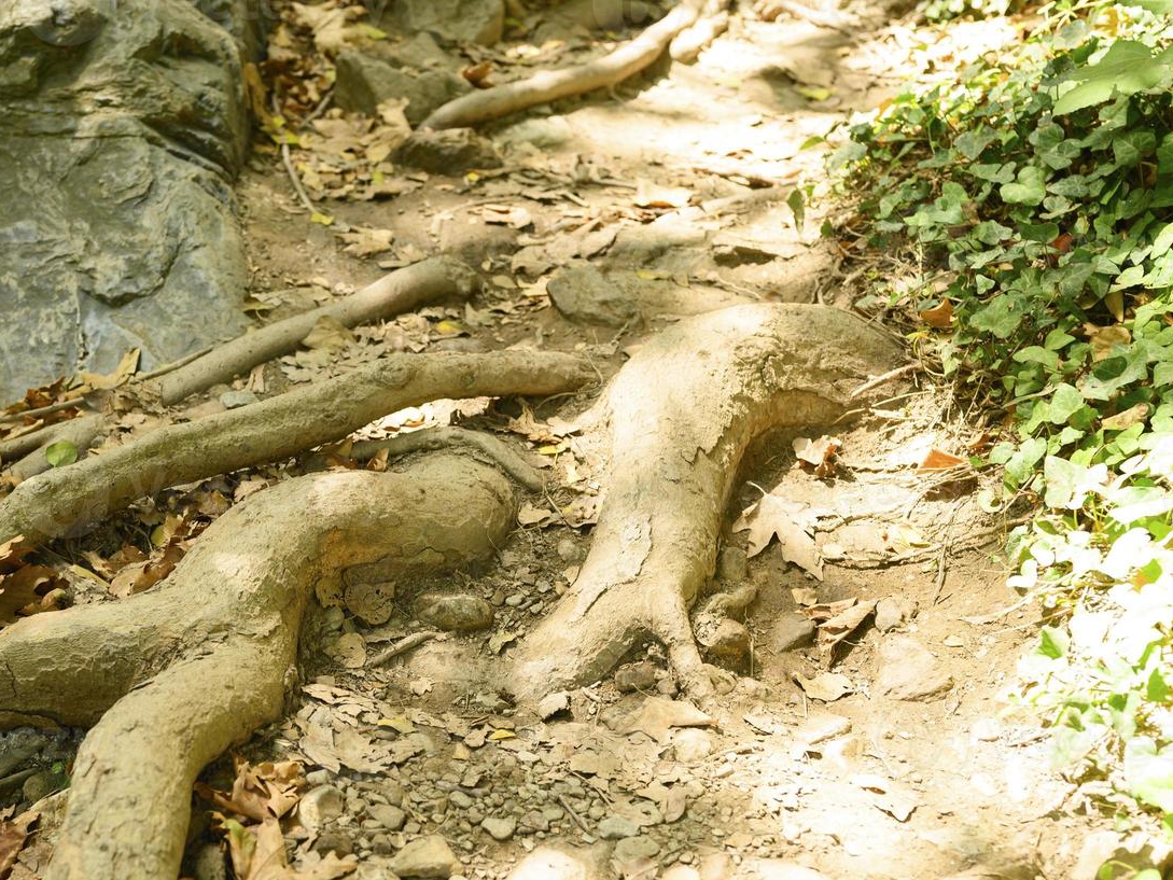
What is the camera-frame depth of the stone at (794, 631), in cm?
354.1
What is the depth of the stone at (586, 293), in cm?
474.2
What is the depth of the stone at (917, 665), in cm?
328.9
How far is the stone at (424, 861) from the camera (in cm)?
277.3
